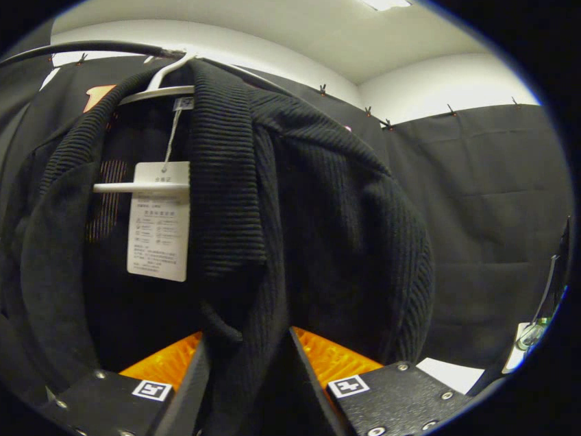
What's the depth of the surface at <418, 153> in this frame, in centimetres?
Approx. 113.0 cm.

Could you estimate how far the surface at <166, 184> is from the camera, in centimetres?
Approx. 12.6 cm.

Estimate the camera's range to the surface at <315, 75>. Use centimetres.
Approx. 172.4 cm.

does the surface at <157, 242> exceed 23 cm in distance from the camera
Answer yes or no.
No.

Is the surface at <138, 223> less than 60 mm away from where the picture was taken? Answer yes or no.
No.

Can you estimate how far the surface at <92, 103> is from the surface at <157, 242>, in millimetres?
Approx. 931 mm.

